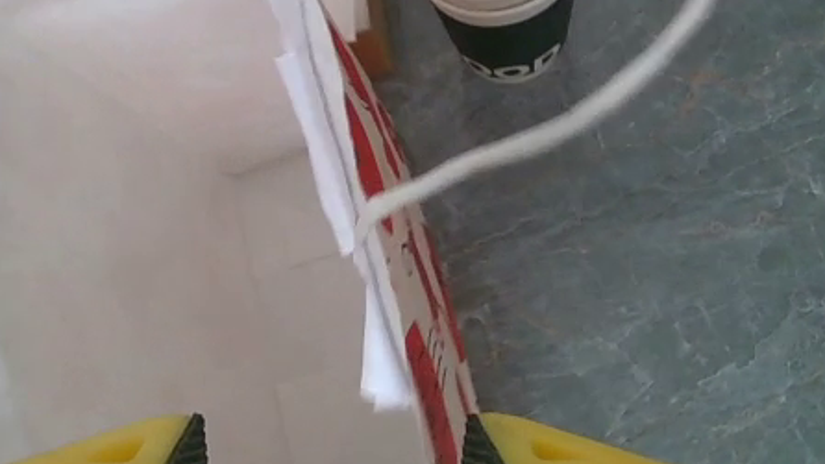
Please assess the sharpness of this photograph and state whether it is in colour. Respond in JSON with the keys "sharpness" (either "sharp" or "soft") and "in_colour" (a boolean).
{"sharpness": "soft", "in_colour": true}
Fingertips to the red-and-white paper bag @ column 86, row 146, what's the distance in metres? Roughly is fine.
0.25
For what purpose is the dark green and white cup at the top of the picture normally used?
Holding a drink
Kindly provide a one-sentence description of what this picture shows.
The picture shows two yellow gripper fingers above the edge of a red-and-white container with a pale interior, with a white cord across its edge and a dark green and white cup on a grey-green surface nearby.
